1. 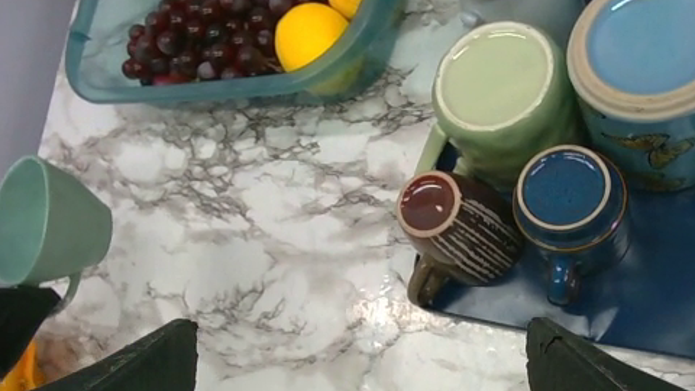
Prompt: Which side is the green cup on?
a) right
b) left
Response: b

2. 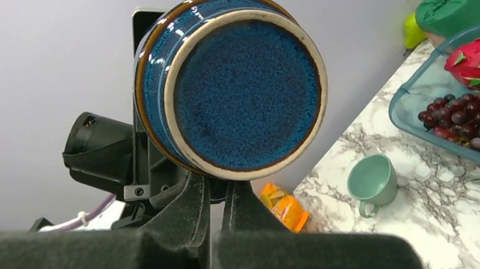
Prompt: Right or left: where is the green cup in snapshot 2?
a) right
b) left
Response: a

